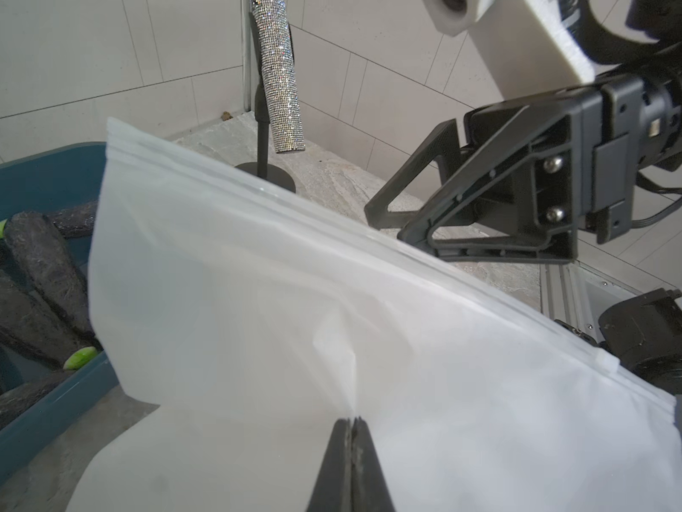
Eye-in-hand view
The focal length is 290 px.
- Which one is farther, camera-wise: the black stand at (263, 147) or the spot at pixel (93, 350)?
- The black stand at (263, 147)
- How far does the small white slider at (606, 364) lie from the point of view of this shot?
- 11.7 centimeters
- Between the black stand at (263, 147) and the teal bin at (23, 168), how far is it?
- 26.0 centimeters
